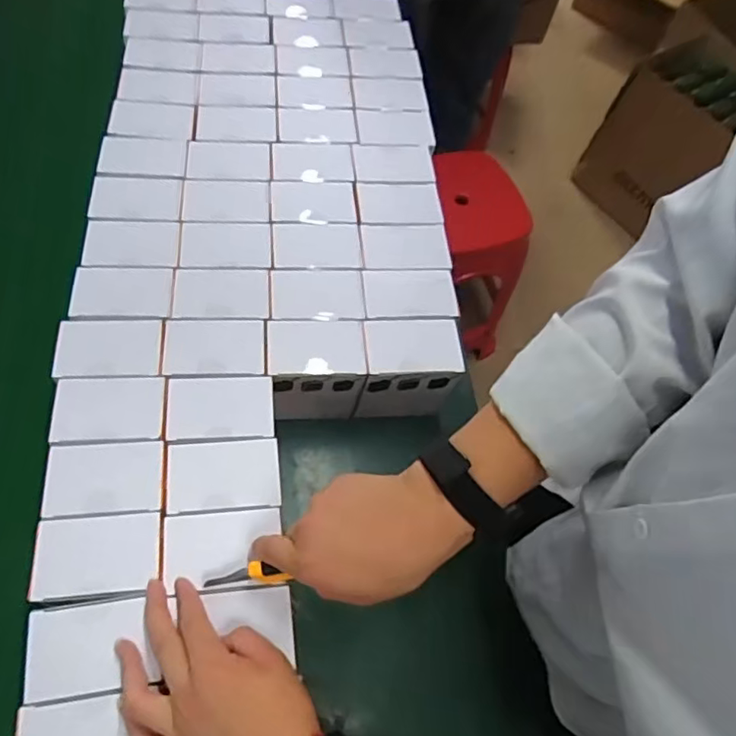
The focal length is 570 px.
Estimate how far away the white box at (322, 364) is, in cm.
61.1
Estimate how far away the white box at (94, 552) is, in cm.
46.0
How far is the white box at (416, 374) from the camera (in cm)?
62.0
